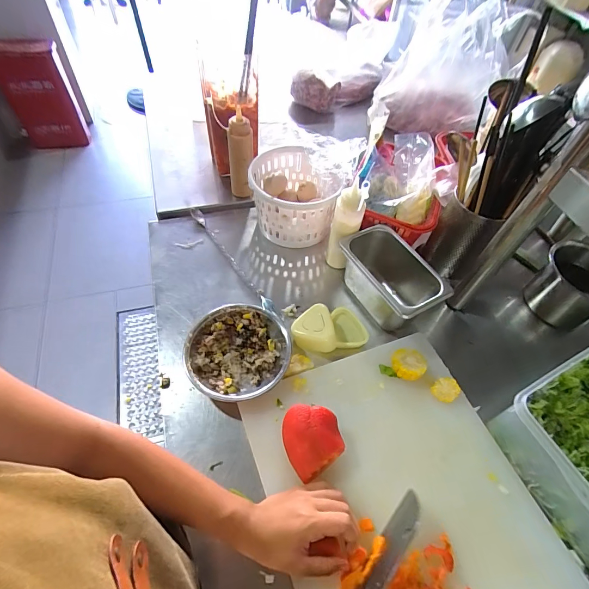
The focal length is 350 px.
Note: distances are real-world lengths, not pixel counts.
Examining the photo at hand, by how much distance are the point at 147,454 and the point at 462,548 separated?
370 millimetres

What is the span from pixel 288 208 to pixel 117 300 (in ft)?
3.372

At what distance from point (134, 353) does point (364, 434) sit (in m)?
1.055

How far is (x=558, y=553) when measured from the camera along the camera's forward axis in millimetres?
419

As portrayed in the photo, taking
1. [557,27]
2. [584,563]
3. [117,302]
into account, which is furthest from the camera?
[557,27]

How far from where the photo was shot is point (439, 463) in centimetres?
45.1

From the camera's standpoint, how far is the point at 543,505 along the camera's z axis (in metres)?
0.440

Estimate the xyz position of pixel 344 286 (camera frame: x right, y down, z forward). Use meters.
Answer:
(0.091, -0.015, 0.637)

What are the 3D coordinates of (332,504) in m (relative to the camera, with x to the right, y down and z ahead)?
(0.042, 0.228, 0.383)

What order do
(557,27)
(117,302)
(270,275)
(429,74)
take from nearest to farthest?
(270,275)
(429,74)
(117,302)
(557,27)

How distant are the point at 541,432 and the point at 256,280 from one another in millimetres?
449

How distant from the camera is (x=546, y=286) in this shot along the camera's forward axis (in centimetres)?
61.7

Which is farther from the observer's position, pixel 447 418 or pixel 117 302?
pixel 117 302

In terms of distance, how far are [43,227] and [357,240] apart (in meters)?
1.437

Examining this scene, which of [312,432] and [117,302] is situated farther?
[117,302]

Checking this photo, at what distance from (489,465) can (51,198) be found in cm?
175.1

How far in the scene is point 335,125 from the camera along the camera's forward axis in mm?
992

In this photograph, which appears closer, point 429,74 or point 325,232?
point 325,232

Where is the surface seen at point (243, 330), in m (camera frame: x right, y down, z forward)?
(-0.078, 0.054, 0.536)

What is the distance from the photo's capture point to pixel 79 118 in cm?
158.1

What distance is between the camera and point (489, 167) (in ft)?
1.597

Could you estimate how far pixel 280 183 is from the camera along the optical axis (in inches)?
26.68

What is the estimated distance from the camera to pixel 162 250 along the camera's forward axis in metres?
0.635
